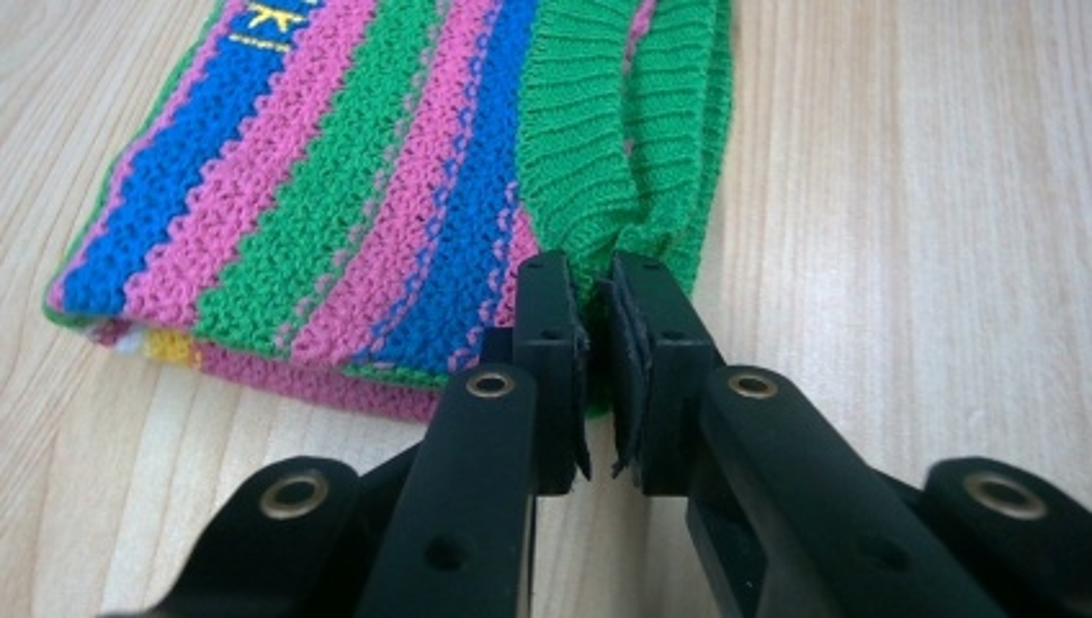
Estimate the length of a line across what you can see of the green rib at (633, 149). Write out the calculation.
Actual size: about 4.6 cm
Edges: (516, 149), (722, 149)
Size in the image = 722 - 516 = 206 px
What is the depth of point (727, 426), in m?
0.066
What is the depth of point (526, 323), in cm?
8.1
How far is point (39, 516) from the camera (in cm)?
12.0
